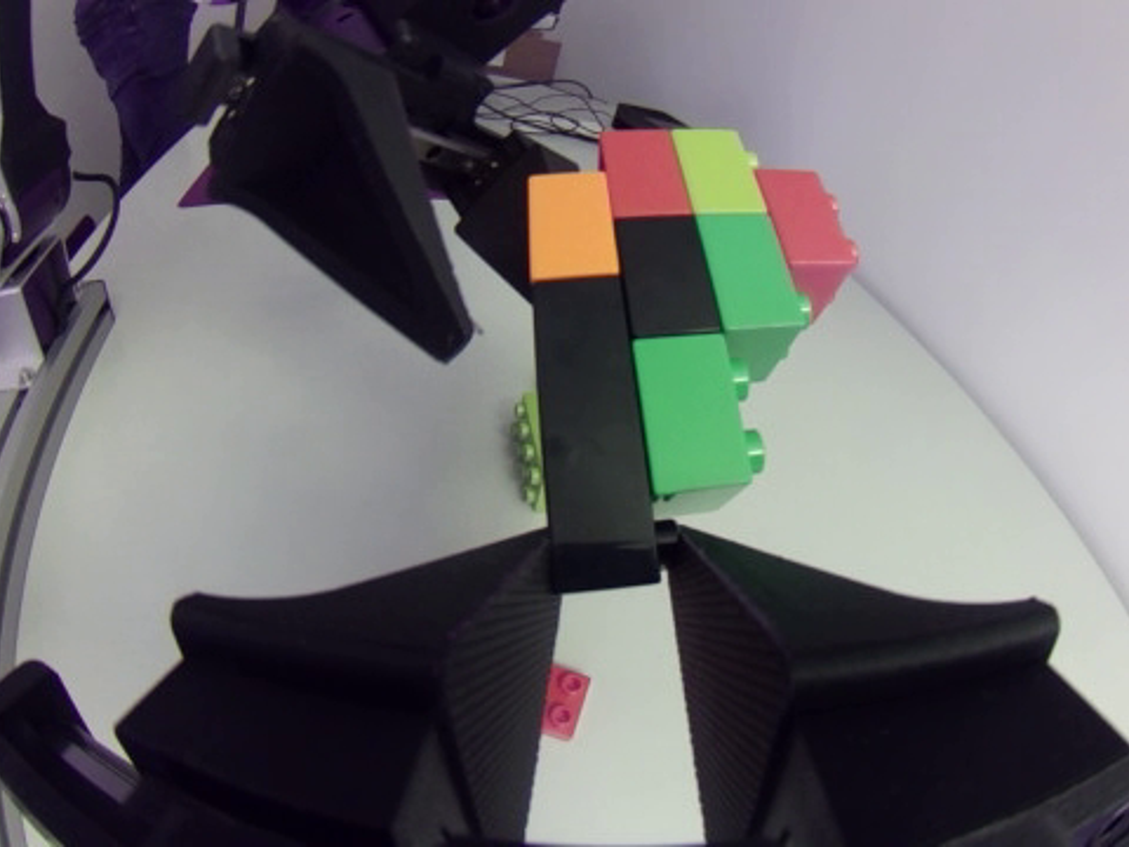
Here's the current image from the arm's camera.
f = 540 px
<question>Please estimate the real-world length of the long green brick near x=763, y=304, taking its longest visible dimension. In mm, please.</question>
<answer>41</answer>
